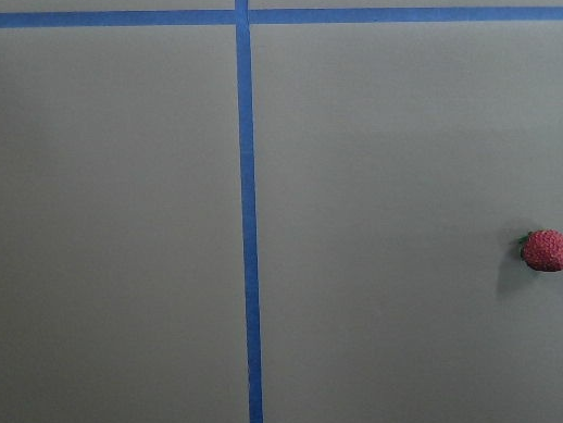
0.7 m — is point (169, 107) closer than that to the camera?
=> yes
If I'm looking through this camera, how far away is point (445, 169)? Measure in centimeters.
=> 36.2 cm or so.
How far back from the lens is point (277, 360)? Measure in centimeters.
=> Roughly 37.1 cm.
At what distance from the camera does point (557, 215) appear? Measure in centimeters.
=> I'd estimate 37.0 cm.
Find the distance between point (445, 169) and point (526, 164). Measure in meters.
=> Best guess: 0.061 m.
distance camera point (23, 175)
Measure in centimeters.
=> Roughly 34.7 cm.
